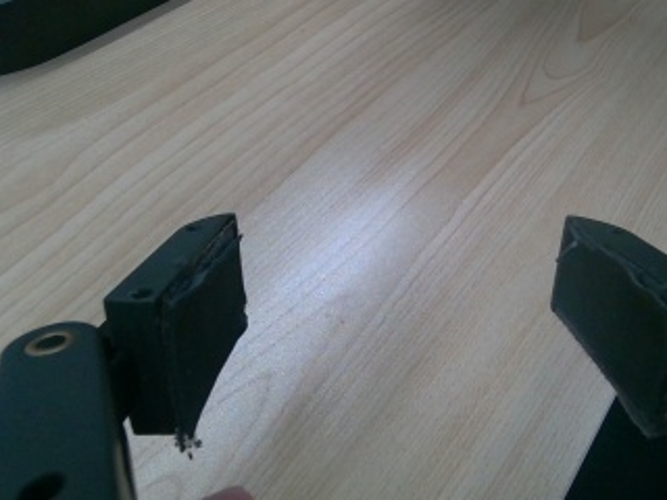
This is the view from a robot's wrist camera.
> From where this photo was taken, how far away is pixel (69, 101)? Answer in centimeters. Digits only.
21.4
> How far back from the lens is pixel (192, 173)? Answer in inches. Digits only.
7.8
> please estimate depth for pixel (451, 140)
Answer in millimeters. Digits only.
210
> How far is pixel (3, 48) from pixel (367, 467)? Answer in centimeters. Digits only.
23.5
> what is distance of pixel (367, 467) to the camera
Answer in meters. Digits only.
0.144
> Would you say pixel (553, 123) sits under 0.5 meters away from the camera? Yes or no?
Yes.
